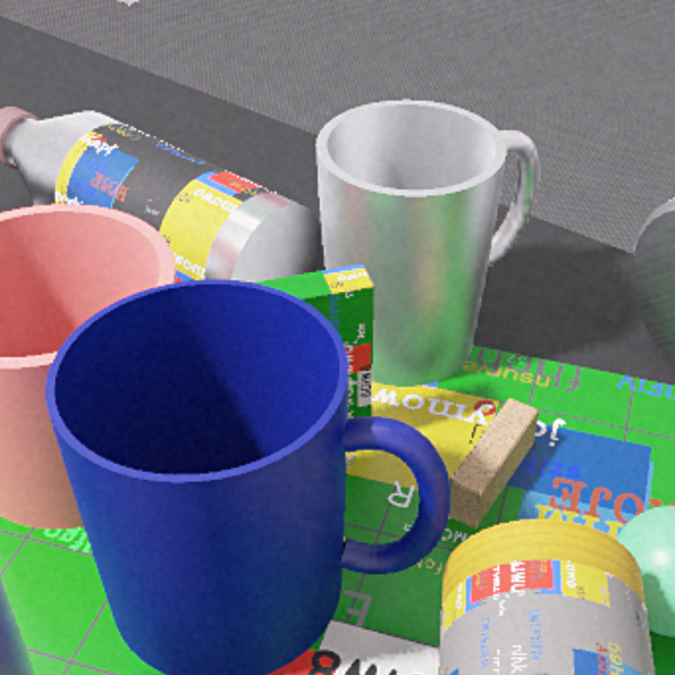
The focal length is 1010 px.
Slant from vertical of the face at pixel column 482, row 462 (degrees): 90°
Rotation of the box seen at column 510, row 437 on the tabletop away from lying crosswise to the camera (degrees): 57°
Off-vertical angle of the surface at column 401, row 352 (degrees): 4°
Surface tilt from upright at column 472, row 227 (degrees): 3°
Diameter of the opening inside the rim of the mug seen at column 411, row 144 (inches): 2.6 inches
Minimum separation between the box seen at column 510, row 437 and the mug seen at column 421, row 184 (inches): 1.5 inches
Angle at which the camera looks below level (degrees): 40°
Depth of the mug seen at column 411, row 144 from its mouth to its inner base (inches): 3.7 inches
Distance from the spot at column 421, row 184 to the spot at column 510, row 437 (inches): 4.9 inches
